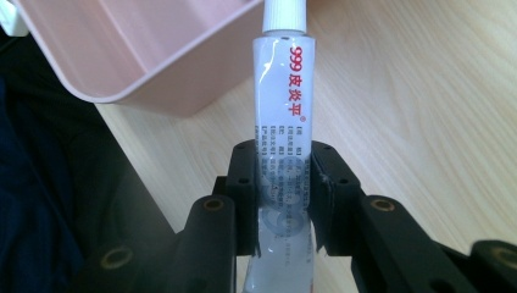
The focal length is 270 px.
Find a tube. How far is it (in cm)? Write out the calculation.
Position in the image: (281, 270)
Edges: (256, 146), (310, 146)
Size in pixels = 310 - 256 = 54 px
True size ≈ 1.9 cm
Distance from the camera = focal length * true size / size in pixels = 270 * 1.9 / 54 = 9.5 cm
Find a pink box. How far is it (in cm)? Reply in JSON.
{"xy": [153, 55], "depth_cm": 26.2}
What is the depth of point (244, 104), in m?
0.261
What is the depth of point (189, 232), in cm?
6.1
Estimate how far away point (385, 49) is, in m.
0.250
